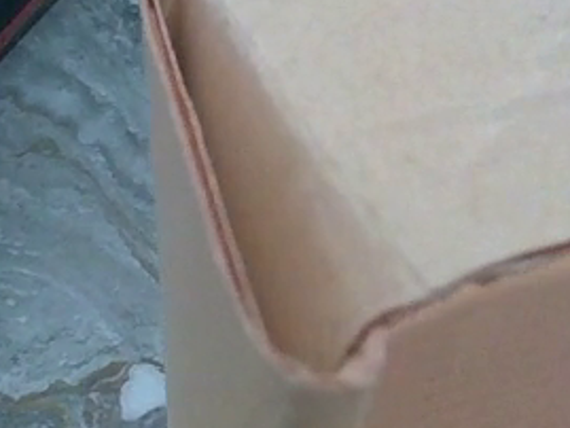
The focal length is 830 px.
Tell me the distance from the viewpoint to the surface at (556, 210). A rough figure will do. 5 centimetres
Checking: how far is the raised wall at (520, 107) from my camera right now? A rough figure will do. 6 centimetres
How far back from the lens is the surface at (340, 350)? A rough figure will do. 5 centimetres
Need depth of the surface at (208, 253) from the camera. A rough figure will do. 6 centimetres
Which is the closer of the two, the surface at (475, 5) or the surface at (26, 380)? the surface at (475, 5)
